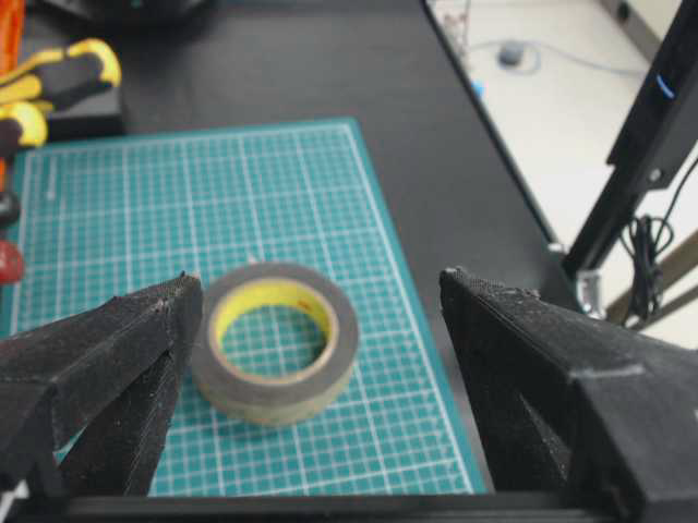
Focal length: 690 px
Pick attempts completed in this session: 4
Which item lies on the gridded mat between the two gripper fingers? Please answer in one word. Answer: Tape
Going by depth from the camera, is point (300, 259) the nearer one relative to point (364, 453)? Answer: no
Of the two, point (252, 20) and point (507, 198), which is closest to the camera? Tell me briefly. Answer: Point (507, 198) is closest.
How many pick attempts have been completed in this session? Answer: A total of 4 pick attempts have been completed in this session.
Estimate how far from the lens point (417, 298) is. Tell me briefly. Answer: That's 20.7 inches.
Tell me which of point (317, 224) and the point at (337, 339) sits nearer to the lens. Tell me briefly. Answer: Pretty sure it's the point at (337, 339).
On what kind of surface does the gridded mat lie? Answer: The gridded mat lies on a dark tabletop.
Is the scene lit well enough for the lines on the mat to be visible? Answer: Yes, the lighting is sufficient for the lines on the mat to be visible.
